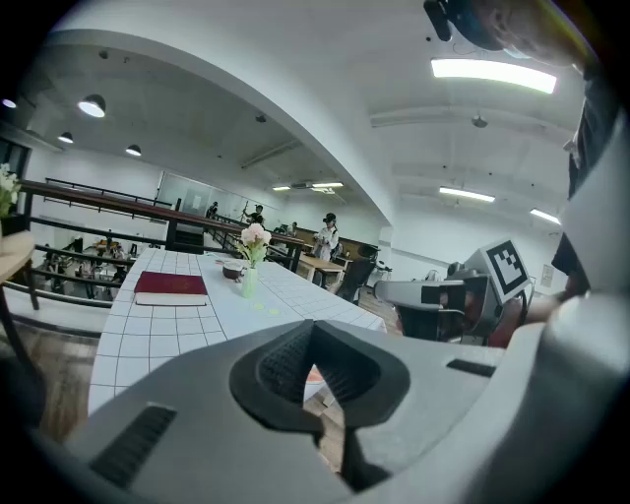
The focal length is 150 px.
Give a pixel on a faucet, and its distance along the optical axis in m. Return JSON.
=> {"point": null, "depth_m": null}
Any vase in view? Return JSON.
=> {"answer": true}
